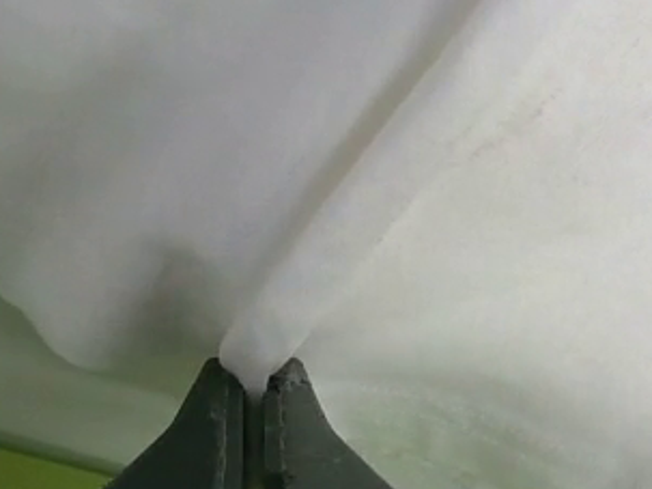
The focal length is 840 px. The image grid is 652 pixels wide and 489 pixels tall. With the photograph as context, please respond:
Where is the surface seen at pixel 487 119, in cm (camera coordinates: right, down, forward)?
(2.4, -1.9, 13.1)

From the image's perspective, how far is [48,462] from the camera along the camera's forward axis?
0.179m

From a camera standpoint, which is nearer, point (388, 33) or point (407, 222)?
point (388, 33)

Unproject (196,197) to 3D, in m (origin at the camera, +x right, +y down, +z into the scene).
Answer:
(-0.021, -0.008, 0.137)

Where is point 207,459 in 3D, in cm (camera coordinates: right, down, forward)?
(-1.4, 2.5, 9.5)

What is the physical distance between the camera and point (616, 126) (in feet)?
0.445

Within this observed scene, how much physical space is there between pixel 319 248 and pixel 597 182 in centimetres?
4.7

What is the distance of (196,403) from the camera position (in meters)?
0.117

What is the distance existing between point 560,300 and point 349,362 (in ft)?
0.134

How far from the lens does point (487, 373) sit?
0.170 meters

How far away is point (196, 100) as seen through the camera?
0.416 ft

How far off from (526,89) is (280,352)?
6.1 cm

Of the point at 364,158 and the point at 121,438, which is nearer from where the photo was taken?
the point at 364,158

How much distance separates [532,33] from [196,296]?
0.070 meters

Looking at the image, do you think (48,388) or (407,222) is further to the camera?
(48,388)

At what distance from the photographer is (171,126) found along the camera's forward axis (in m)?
0.130

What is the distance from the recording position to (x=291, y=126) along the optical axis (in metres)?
0.129

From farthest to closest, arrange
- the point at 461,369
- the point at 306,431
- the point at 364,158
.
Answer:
the point at 461,369 → the point at 364,158 → the point at 306,431

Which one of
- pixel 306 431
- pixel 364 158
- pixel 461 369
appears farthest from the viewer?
pixel 461 369

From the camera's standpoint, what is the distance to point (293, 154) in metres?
0.132

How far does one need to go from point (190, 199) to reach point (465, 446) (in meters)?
0.088

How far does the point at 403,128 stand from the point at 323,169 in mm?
14

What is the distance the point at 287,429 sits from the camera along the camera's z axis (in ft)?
0.348
